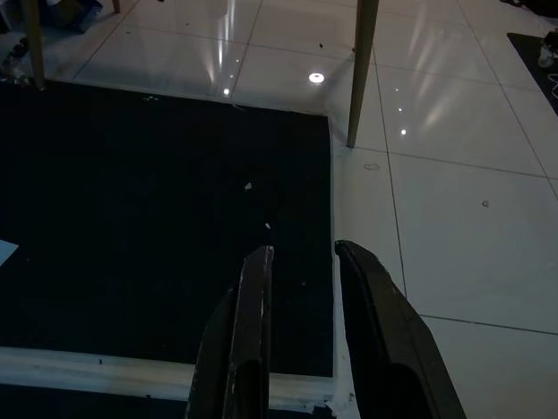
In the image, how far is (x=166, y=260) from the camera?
0.873 metres

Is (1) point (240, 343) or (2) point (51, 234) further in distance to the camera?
(2) point (51, 234)

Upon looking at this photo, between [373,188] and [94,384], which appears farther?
[373,188]

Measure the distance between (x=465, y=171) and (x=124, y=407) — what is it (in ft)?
3.668

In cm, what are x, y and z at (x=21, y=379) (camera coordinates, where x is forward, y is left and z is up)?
(70.6, 48.9, -32.2)

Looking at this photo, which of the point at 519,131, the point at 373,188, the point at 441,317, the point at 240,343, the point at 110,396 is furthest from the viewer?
the point at 519,131

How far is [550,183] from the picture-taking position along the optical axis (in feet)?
3.866

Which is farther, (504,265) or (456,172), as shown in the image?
(456,172)

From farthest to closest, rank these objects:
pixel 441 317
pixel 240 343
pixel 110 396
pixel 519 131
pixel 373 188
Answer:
pixel 519 131 → pixel 373 188 → pixel 441 317 → pixel 110 396 → pixel 240 343

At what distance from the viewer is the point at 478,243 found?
3.280 feet

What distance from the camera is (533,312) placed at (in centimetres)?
89.2

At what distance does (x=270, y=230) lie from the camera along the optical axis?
953 mm

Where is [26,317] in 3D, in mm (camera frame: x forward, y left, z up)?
(771, 528, -225)

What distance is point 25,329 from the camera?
75.8cm

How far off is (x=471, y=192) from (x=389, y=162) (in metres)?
0.258

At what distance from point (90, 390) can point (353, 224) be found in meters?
0.700

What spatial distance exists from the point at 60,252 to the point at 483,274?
3.404 feet

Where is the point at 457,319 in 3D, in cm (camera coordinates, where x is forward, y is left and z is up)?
(86.4, -41.5, -25.6)

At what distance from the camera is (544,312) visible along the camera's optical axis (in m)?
0.895

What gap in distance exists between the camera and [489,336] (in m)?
0.849

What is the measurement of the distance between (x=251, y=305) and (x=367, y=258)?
34mm

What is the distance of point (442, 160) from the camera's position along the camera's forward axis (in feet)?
3.913

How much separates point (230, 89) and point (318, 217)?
0.619 meters
